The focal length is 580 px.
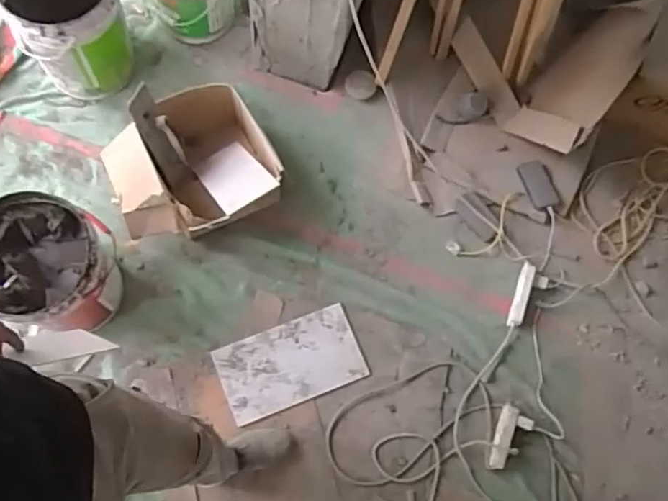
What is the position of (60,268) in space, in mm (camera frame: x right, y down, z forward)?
(-680, 46, 1410)

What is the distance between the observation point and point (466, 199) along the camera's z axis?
183.5 centimetres

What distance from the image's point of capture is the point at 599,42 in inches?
71.91

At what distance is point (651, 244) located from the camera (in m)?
1.882

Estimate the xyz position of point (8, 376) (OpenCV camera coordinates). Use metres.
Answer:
(-0.330, 0.128, 0.561)

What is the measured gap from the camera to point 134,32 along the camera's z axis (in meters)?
1.914

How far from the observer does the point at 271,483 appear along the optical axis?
59.23 inches

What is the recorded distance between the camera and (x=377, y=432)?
5.256ft

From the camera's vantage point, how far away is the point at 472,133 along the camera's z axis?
1.924 meters

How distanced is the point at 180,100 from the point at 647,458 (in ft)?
5.463

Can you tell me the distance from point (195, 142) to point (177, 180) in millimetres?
174

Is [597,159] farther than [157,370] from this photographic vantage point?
Yes

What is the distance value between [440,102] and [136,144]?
0.948 meters

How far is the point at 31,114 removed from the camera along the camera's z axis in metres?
1.799

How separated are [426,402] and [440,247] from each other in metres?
0.465

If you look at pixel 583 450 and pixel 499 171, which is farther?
pixel 499 171

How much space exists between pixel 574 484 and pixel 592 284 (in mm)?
589

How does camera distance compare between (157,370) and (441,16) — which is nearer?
(157,370)

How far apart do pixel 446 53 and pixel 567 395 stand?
1145 mm

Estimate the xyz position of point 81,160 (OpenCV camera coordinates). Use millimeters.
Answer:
(-786, -279, 1797)

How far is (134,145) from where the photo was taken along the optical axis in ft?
5.426
